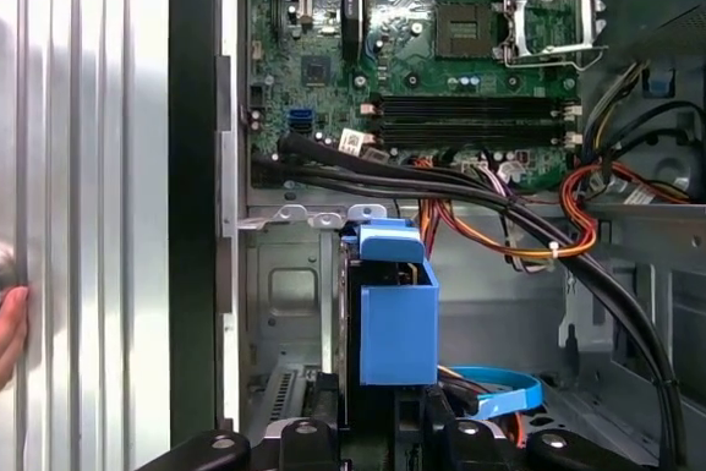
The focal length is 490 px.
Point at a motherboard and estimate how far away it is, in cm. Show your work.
Position in the image: (420, 28)
Edges: (250, 43), (592, 45)
Apparent span = √((592 - 250)² + (45 - 43)²) = 342 px
Actual span ≈ 24.3 cm
Depth = focal length · actual span / apparent span = 490 · 24.3 / 342 = 34.8 cm
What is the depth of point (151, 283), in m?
0.366
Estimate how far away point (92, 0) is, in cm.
36.5
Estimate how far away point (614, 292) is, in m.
0.264
